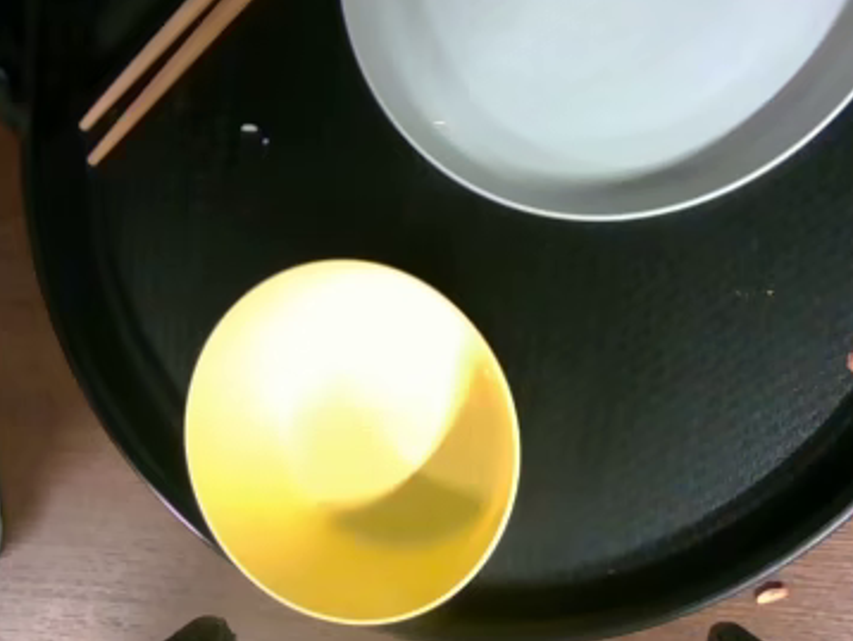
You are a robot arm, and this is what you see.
The real width of the yellow bowl seen at (351, 418) is roughly 11 cm.
Straight-line distance, the white plate seen at (604, 79) to the yellow bowl seen at (351, 418): 15 cm.
The yellow bowl seen at (351, 418) sits 29 cm from the camera.
